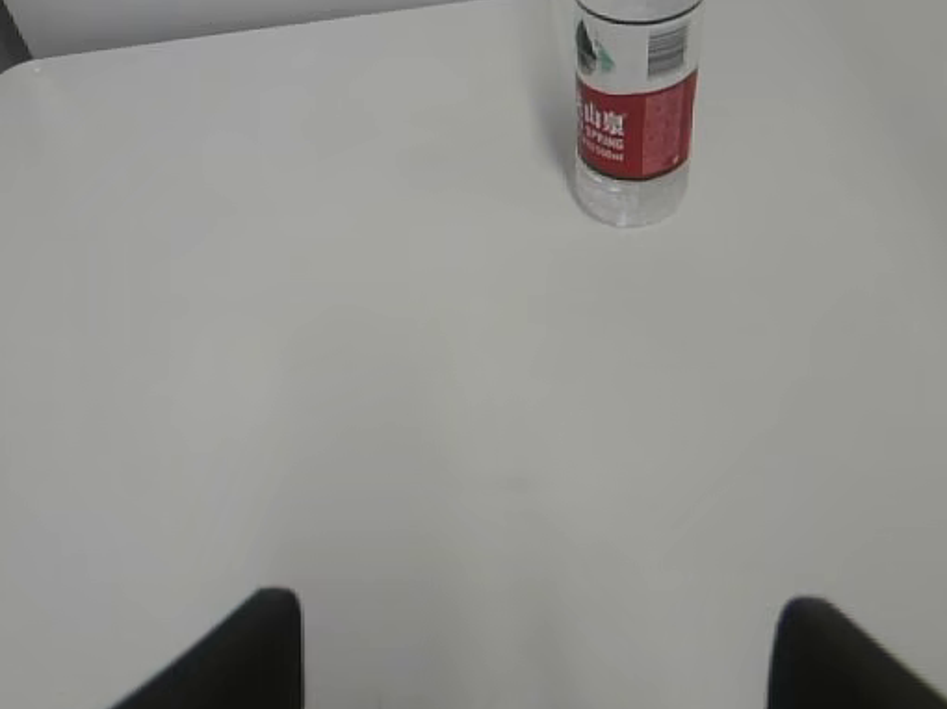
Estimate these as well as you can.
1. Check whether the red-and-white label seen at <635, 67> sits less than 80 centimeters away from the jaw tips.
yes
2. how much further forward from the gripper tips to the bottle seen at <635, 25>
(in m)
roughly 0.340 meters
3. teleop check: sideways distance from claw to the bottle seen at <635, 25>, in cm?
right: 4.3 centimeters
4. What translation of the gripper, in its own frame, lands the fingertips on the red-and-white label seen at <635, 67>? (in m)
right: 0.045 meters / up: 0.065 meters / forward: 0.351 meters
